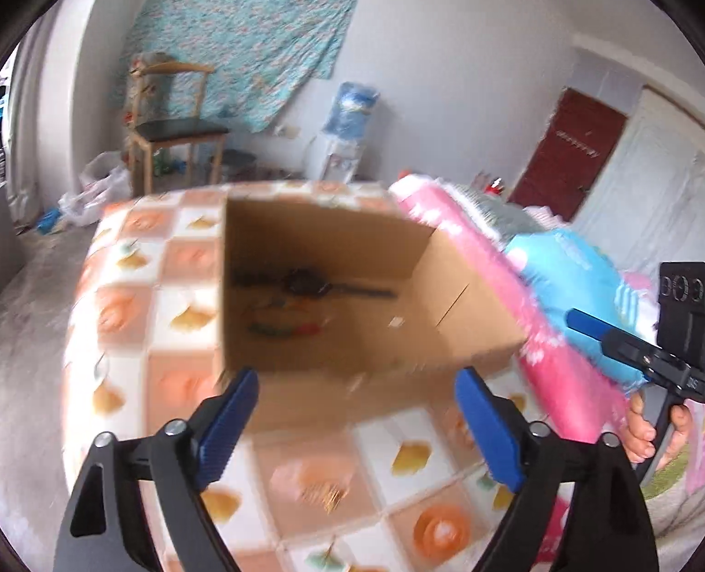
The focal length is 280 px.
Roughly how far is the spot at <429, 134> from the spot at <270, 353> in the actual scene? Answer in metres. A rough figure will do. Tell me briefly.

Just about 2.22 m.

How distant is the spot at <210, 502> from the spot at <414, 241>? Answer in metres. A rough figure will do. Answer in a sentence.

They're about 0.40 m apart.

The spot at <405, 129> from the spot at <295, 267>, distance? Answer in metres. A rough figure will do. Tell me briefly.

About 1.96 m, straight-line.

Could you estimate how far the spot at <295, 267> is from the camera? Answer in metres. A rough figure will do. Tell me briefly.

About 0.37 m from the camera.

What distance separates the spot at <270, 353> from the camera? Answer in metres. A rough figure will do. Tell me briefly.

0.28 m.

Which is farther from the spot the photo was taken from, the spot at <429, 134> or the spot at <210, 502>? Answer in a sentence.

The spot at <429, 134> is further.

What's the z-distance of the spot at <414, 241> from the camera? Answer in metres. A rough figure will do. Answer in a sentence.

It's about 0.40 m away.

